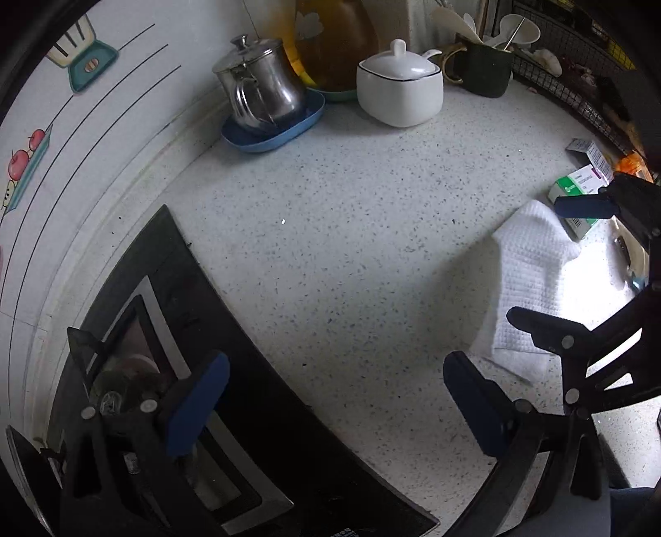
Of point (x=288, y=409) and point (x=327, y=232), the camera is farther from point (x=327, y=232).
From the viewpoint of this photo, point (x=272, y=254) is 20 cm away.
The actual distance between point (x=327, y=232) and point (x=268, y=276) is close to 6 cm.
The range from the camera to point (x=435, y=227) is 19 cm.
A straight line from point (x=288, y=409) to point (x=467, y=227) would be 19 cm long.
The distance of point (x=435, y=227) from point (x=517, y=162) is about 14 cm.
